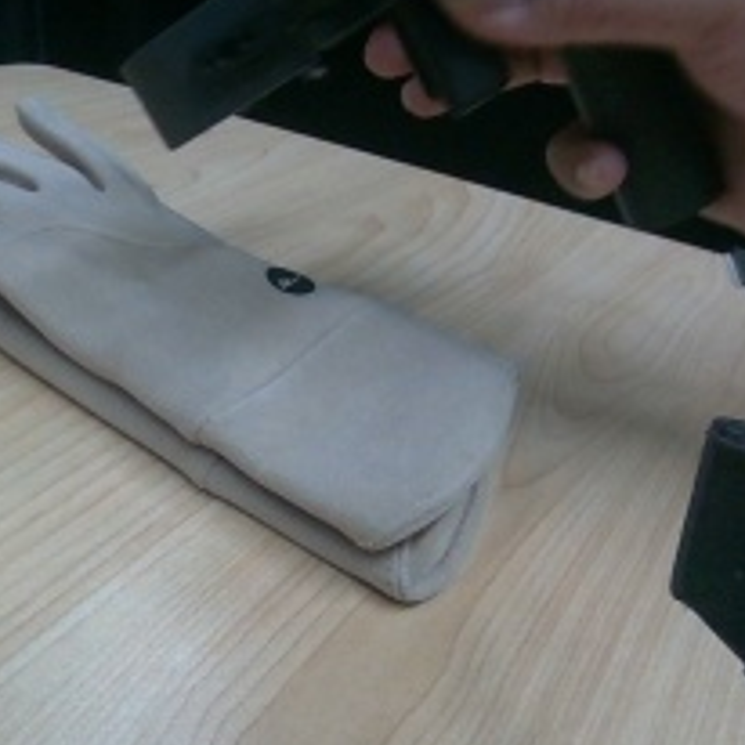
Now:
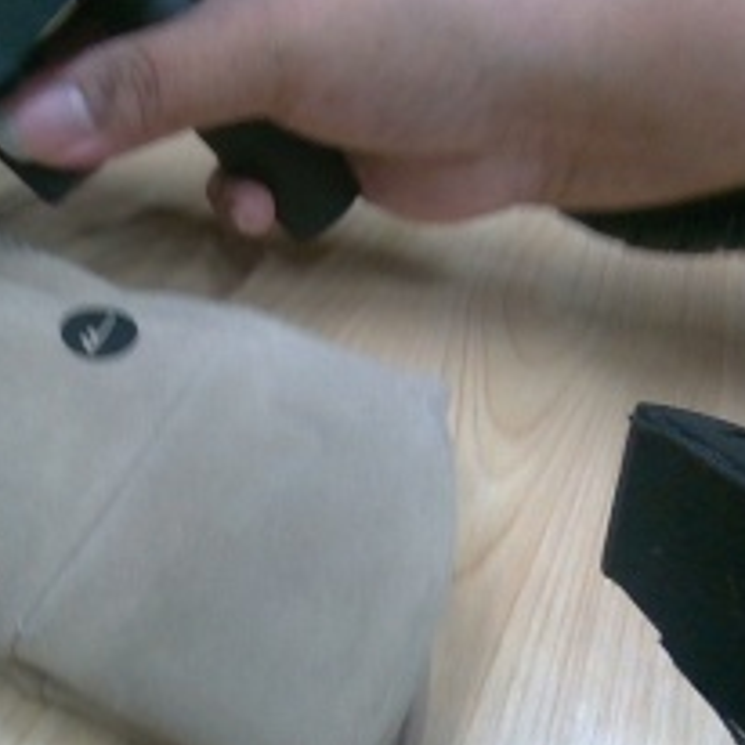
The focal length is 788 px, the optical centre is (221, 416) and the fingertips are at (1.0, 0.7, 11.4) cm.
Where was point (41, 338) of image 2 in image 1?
[254, 273]
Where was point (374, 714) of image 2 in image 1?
[427, 496]
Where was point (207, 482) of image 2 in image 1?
[342, 378]
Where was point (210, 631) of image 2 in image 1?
[330, 455]
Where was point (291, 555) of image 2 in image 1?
[389, 421]
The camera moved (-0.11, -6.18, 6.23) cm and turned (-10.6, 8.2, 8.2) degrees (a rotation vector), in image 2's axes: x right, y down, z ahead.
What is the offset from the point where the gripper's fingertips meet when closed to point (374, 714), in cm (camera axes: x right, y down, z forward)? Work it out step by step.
Same point in image 1: (427, 496)
Lens distortion: small
With the camera's turn undone = (427, 496) rotated by (10.6, -8.2, -8.2) degrees = (309, 328)
Parallax in y = 328 - 714 = -386 px
Pixels from centre = 328 - 416 = -88 px
Depth = (focal length * move down - pixels from centre * move ahead) / parallax = (788 * (-6.18) - (-88) * 6.23) / (-386) = (-4869.84 - (-548.24)) / (-386) = -4321.6 / (-386) = 11.2 cm
Right of the camera = (x - centre x) * depth / focal length = (374 - 221) * 11.2 / 788 = 2.2 cm
Down from the camera = (y - centre y) * depth / focal length = (714 - 416) * 11.2 / 788 = 4.2 cm
From the fingertips = (right, down, depth) - fingertips = (2.2, 4.2, 11.2) - (1.0, 0.7, 11.4) = (1.2, 3.5, -0.2) cm
Between the fingers? no
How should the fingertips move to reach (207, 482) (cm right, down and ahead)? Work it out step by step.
Same point in image 1: (342, 378)
Lens distortion: small
With the camera's turn undone = (342, 378) rotated by (10.6, -8.2, -8.2) degrees = (213, 221)
Parallax in y = 221 - 482 = -261 px
Pixels from centre = 221 - 416 = -195 px
Depth = (focal length * move down - pixels from centre * move ahead) / parallax = (788 * (-6.18) - (-195) * 6.23) / (-261) = (-4869.84 - (-1214.85)) / (-261) = -3654.99 / (-261) = 14.0 cm
Right of the camera = (x - centre x) * depth / focal length = (207 - 221) * 14.0 / 788 = -0.2 cm
Down from the camera = (y - centre y) * depth / focal length = (482 - 416) * 14.0 / 788 = 1.2 cm
From the fingertips = (right, down, depth) - fingertips = (-0.2, 1.2, 14.0) - (1.0, 0.7, 11.4) = (-1.2, 0.5, 2.6) cm
Between the fingers? no
